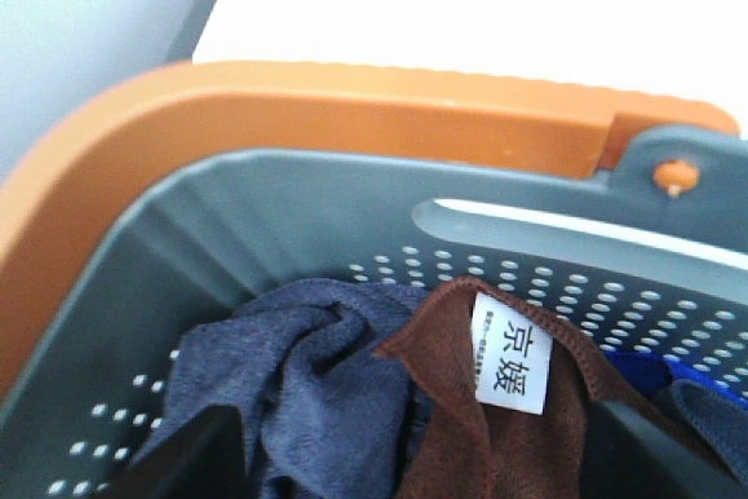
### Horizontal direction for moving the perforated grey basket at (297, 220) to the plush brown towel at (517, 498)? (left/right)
right

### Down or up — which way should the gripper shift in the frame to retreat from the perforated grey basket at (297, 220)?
down

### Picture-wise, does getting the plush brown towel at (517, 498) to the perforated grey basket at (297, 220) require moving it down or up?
up

